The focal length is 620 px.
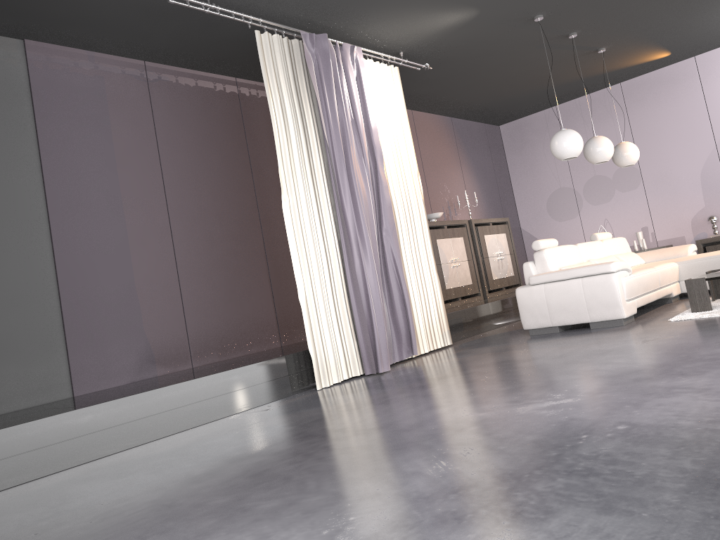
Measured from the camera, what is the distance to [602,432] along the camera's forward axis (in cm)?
221

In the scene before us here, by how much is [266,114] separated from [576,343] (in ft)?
12.4

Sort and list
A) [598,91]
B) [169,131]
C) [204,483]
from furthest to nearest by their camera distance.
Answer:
[598,91], [169,131], [204,483]

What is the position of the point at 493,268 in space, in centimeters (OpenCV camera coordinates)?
(182, 39, 848)

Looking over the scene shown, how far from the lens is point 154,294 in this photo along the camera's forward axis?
5089 mm

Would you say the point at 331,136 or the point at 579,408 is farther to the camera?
the point at 331,136

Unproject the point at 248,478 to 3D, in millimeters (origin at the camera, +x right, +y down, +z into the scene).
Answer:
(-444, 953, 2481)

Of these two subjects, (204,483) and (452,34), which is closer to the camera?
(204,483)

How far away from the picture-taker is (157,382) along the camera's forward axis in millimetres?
4389

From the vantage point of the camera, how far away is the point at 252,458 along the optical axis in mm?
2816

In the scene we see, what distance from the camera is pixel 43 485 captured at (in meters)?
3.07

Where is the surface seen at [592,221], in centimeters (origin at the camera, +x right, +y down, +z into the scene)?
(353, -27, 945)

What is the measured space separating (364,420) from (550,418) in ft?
3.38

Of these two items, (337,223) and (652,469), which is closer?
(652,469)

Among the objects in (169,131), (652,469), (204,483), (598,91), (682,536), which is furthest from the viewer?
(598,91)

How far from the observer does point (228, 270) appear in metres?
5.69

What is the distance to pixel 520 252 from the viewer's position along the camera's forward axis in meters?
10.1

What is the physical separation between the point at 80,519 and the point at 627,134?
873 centimetres

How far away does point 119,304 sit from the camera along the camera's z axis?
15.9 ft

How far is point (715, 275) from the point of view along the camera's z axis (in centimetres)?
506

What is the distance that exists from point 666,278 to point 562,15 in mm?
2783

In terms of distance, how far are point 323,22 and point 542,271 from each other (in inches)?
118

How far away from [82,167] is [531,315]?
3988 millimetres
